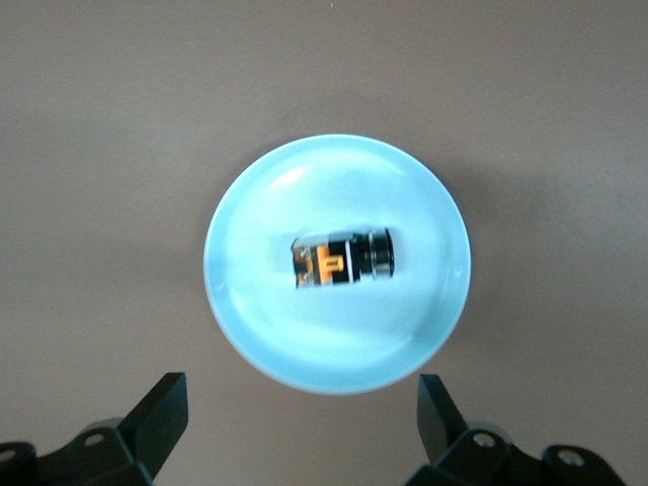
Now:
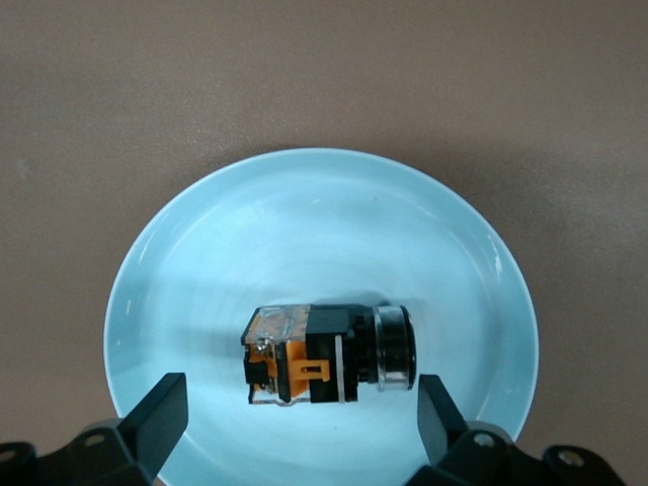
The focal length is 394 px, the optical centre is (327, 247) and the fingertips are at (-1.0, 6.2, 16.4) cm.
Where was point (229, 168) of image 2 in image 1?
[275, 151]
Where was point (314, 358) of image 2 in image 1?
[334, 255]
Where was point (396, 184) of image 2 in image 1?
[378, 155]
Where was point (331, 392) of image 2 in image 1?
[345, 276]
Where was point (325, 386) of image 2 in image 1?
[341, 274]
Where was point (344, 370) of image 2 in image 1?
[352, 262]
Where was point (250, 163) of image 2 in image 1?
[288, 147]
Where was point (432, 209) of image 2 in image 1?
[402, 170]
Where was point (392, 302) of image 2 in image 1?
[379, 227]
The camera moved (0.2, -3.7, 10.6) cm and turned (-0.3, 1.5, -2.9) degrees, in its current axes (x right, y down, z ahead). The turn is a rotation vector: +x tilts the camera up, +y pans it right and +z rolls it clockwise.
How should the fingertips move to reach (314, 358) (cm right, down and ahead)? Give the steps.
Same point in image 1: (334, 255)
Lens distortion: small
Without the rotation = (334, 255) rotated by (0.3, -1.5, 2.9) degrees = (323, 253)
Shift in y = 253 − 358 = -105 px
Pixels from centre = 253 − 247 = 6 px
Depth = (focal length × move down − pixels from centre × move ahead) ÷ shift = (394 × (-3.7) − 6 × 10.6) ÷ (-105) = (-1457.8 − 63.6) ÷ (-105) = -1521.4 ÷ (-105) = 14.5 cm
Right of the camera = (x − centre x) × depth ÷ focal length = (314 − 327) × 14.5 ÷ 394 = -0.5 cm
Down from the camera = (y − centre y) × depth ÷ focal length = (358 − 247) × 14.5 ÷ 394 = 4.1 cm
From the fingertips = (right, down, depth) − fingertips = (-0.5, 4.1, 14.5) − (-1.0, 6.2, 16.4) = (0.5, -2.1, -1.9) cm
Would closing now pinch that exact spot? no
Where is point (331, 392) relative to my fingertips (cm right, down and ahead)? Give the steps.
Same point in image 1: (345, 276)
Lens distortion: small
Without the rotation = (345, 276) rotated by (0.3, -1.5, 2.9) degrees = (333, 275)
Shift in y = 275 − 392 = -117 px
Pixels from centre = 275 − 247 = 28 px
Depth = (focal length × move down − pixels from centre × move ahead) ÷ shift = (394 × (-3.7) − 28 × 10.6) ÷ (-117) = (-1457.8 − 296.8) ÷ (-117) = -1754.6 ÷ (-117) = 15.0 cm
Right of the camera = (x − centre x) × depth ÷ focal length = (331 − 327) × 15.0 ÷ 394 = 0.2 cm
Down from the camera = (y − centre y) × depth ÷ focal length = (392 − 247) × 15.0 ÷ 394 = 5.5 cm
From the fingertips = (right, down, depth) − fingertips = (0.2, 5.5, 15.0) − (-1.0, 6.2, 16.4) = (1.2, -0.7, -1.4) cm
Would closing now pinch that exact spot? yes
